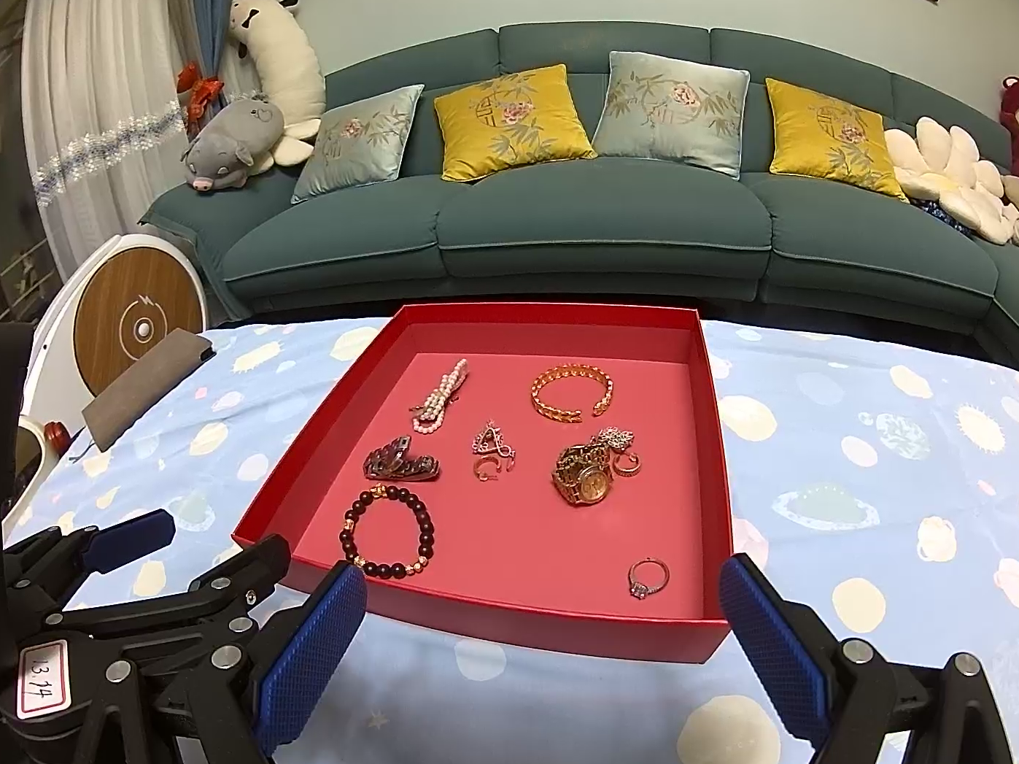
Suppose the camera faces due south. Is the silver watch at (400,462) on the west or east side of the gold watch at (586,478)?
East.
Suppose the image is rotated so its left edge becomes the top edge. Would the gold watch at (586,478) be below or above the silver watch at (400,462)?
Below.
